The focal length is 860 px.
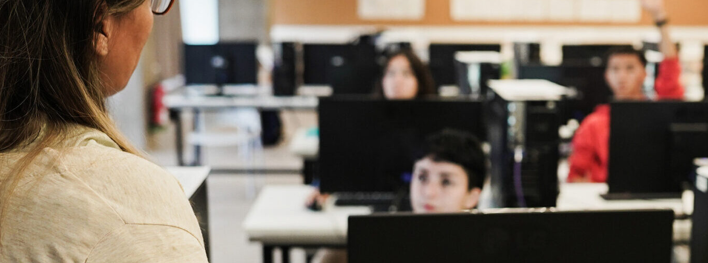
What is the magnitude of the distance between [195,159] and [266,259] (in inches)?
160

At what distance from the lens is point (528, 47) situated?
6.88 m

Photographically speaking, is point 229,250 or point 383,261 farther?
point 229,250

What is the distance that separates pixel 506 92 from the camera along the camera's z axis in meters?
2.97

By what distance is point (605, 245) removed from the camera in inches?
53.3

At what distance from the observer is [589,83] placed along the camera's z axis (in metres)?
5.10

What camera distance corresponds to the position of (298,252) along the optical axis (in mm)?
4783

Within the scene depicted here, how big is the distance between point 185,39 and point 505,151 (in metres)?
9.20

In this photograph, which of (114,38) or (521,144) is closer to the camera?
(114,38)

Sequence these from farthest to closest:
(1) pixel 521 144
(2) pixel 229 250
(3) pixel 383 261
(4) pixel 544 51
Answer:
(4) pixel 544 51 → (2) pixel 229 250 → (1) pixel 521 144 → (3) pixel 383 261

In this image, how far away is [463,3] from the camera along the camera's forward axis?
38.3ft

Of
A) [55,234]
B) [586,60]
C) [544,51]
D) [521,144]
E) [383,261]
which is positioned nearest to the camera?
[55,234]

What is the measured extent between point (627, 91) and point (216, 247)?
244cm

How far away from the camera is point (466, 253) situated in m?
1.33

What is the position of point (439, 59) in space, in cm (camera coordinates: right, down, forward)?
(66, -56, 665)

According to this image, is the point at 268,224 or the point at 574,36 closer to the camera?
the point at 268,224

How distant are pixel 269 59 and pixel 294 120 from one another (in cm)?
172

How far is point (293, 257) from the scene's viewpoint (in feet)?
15.6

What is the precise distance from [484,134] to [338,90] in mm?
2522

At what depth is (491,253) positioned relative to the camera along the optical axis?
4.38 feet

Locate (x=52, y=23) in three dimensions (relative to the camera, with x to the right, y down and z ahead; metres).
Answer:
(-0.25, -0.09, 0.76)

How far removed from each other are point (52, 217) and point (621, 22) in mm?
11743

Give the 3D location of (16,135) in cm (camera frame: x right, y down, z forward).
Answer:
(-28, 0, 76)
